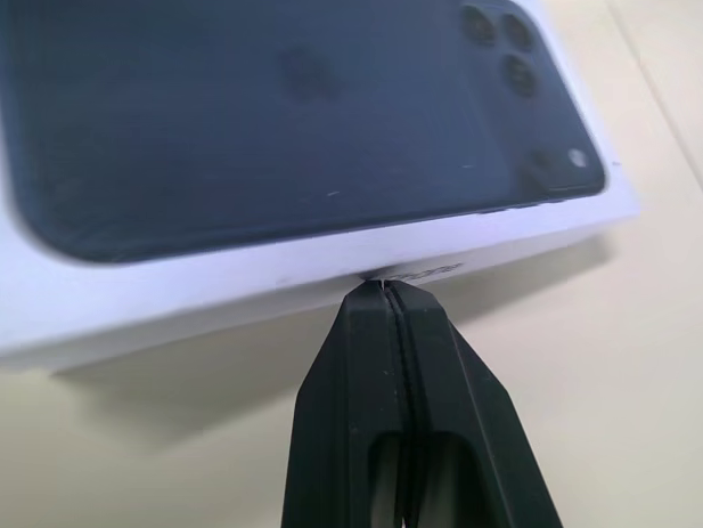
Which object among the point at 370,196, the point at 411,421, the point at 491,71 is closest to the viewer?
the point at 411,421

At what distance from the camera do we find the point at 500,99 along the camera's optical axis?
12.6 centimetres

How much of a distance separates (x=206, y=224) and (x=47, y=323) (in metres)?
0.028

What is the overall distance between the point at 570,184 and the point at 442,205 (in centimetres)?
5.3

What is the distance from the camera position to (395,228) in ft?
0.308

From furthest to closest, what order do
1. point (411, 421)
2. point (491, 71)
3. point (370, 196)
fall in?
point (491, 71) > point (370, 196) > point (411, 421)

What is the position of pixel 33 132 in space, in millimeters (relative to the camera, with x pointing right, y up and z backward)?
(-52, 21, -71)

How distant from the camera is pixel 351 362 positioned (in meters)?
0.066

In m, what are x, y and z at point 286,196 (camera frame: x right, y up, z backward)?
(-0.012, 0.013, -0.085)

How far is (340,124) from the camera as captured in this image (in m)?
0.094

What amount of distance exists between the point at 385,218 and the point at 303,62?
0.124 ft

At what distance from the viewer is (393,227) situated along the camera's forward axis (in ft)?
0.307

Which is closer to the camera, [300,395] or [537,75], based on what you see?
[300,395]

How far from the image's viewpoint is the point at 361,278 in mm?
94

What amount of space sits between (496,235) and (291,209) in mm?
53

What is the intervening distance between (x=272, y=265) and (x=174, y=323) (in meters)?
0.020

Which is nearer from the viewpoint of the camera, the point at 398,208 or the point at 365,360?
the point at 365,360

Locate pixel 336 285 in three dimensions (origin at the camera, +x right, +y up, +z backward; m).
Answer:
(-0.003, -0.005, -0.094)

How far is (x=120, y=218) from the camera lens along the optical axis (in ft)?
0.238

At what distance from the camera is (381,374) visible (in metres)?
0.065

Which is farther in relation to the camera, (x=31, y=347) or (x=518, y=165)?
(x=518, y=165)

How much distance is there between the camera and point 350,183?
9.1cm
